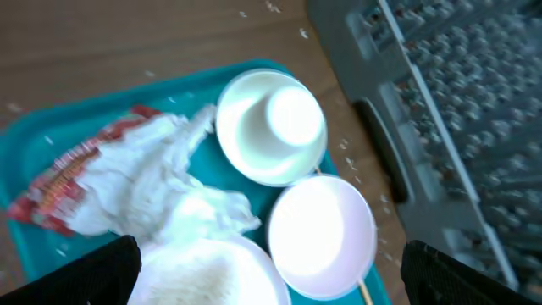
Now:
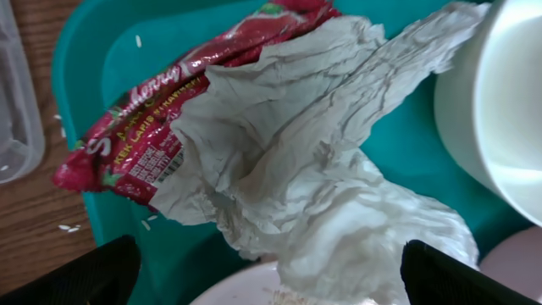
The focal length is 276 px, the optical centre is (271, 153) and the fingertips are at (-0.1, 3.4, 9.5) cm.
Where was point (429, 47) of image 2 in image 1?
[201, 121]
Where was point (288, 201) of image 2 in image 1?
[152, 204]
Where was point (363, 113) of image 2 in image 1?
[182, 154]
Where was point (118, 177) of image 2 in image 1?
[44, 218]
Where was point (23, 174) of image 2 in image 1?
out of view
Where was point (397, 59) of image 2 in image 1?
[191, 129]
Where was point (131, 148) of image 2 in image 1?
[52, 198]
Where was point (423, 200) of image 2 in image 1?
[226, 192]
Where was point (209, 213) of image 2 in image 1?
[108, 224]
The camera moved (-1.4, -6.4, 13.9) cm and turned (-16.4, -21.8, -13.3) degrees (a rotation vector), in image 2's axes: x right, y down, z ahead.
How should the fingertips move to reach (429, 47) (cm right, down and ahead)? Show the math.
Same point in image 1: (201, 121)
Lens distortion: small
With the camera's turn undone = (201, 121) rotated by (16.4, 21.8, 13.3) degrees = (326, 33)
Shift in x = 326 - 429 = -103 px
Pixels from centre = 326 - 271 = 55 px
Depth = (focal length * move right - pixels from centre * move ahead) / shift = (276 * (-1.4) - 55 * 13.9) / (-103) = (-386.4 - 764.5) / (-103) = -1150.9 / (-103) = 11.2 cm
Right of the camera = (x - centre x) * depth / focal length = (429 - 271) * 11.2 / 276 = 6.4 cm
Down from the camera = (y - centre y) * depth / focal length = (47 - 153) * 11.2 / 276 = -4.3 cm
From the fingertips = (right, down, depth) - fingertips = (6.4, -4.3, 11.2) - (-0.1, 3.4, 9.5) = (6.5, -7.7, 1.7) cm
Would closing now pinch that exact spot? no
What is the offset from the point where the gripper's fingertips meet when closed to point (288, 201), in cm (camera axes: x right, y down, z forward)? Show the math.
Same point in image 1: (152, 204)
Lens distortion: small
With the camera's turn undone = (152, 204) rotated by (16.4, 21.8, 13.3) degrees = (265, 108)
Shift in y = 108 - 201 = -93 px
Pixels from centre = 108 - 153 = -45 px
Depth = (focal length * move down - pixels from centre * move ahead) / shift = (276 * (-6.4) - (-45) * 13.9) / (-93) = (-1766.4 - (-625.5)) / (-93) = -1140.9 / (-93) = 12.3 cm
Right of the camera = (x - centre x) * depth / focal length = (288 - 271) * 12.3 / 276 = 0.8 cm
Down from the camera = (y - centre y) * depth / focal length = (201 - 153) * 12.3 / 276 = 2.1 cm
From the fingertips = (right, down, depth) - fingertips = (0.8, 2.1, 12.3) - (-0.1, 3.4, 9.5) = (0.9, -1.3, 2.8) cm
Would closing now pinch that exact spot? no
